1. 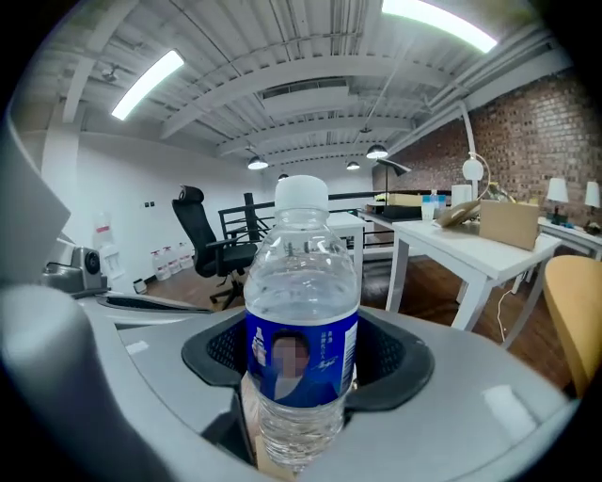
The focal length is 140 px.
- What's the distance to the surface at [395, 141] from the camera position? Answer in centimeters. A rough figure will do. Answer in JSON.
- {"result_cm": 340}
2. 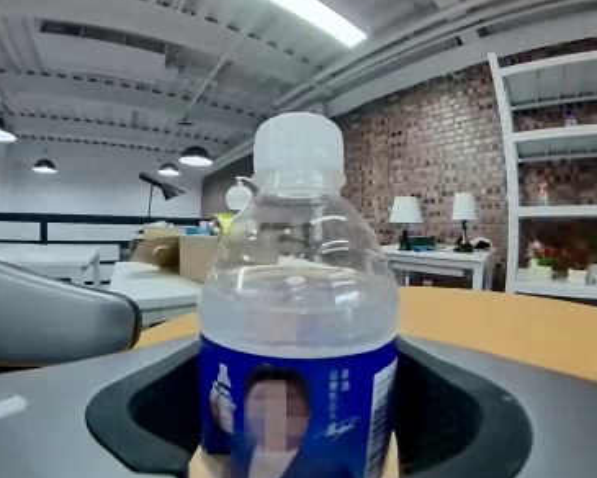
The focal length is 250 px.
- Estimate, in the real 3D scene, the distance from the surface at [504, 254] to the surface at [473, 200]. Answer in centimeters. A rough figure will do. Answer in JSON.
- {"result_cm": 66}
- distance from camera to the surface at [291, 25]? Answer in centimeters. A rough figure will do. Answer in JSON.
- {"result_cm": 193}
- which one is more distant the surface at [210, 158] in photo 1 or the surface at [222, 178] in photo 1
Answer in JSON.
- {"result": "surface at [222, 178] in photo 1"}
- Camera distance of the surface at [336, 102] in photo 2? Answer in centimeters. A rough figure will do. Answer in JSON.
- {"result_cm": 278}
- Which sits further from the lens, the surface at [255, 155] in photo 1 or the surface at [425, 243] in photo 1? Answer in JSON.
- {"result": "surface at [255, 155] in photo 1"}
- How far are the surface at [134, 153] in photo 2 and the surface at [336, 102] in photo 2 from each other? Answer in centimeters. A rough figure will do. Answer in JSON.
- {"result_cm": 441}
